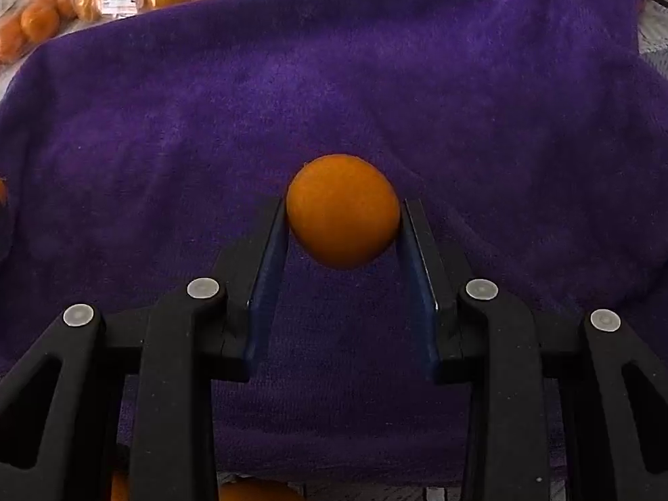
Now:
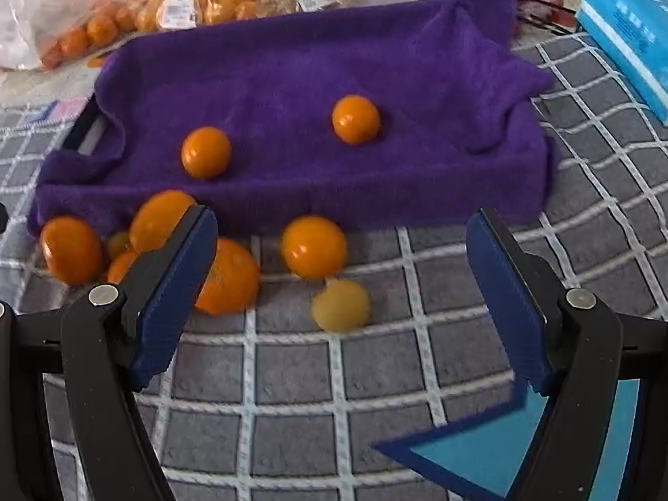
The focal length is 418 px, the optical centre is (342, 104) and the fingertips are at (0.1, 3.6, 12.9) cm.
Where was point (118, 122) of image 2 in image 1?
[5, 192]
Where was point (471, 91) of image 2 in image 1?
[592, 155]
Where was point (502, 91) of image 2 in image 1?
out of view
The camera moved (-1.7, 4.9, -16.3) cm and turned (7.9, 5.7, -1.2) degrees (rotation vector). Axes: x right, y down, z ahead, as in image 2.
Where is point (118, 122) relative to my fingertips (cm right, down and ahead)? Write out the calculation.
In image 1: (5, 192)
Lens distortion: too large to triangulate
Depth by eye ≈ 30.1 cm
Right of the camera ≈ -18.0 cm
Down from the camera ≈ 1.5 cm
Offset = (right, down, depth) - fingertips = (-18.0, 1.5, 30.1) - (0.1, 3.6, 12.9) = (-18.1, -2.1, 17.2) cm
Is that point where the fingertips would close? no
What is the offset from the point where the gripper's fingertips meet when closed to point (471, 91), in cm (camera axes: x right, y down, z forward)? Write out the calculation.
In image 1: (592, 155)
Lens distortion: large, but it mostly cancels out here
Without the rotation = (592, 155) rotated by (-7.9, -5.7, 1.2) degrees = (543, 215)
Disparity in y = 215 - 91 = 124 px
Pixels from centre = 215 - 104 = 111 px
Depth = (focal length * move down - pixels from centre * move ahead) / disparity = (418 * 4.9 - 111 * (-16.3)) / 124 = (2048.2 - (-1809.3)) / 124 = 3857.5 / 124 = 31.1 cm
Right of the camera ≈ 9.9 cm
Down from the camera ≈ -0.9 cm
Offset = (right, down, depth) - fingertips = (9.9, -0.9, 31.1) - (0.1, 3.6, 12.9) = (9.8, -4.5, 18.2) cm
Is that point where the fingertips would close? no
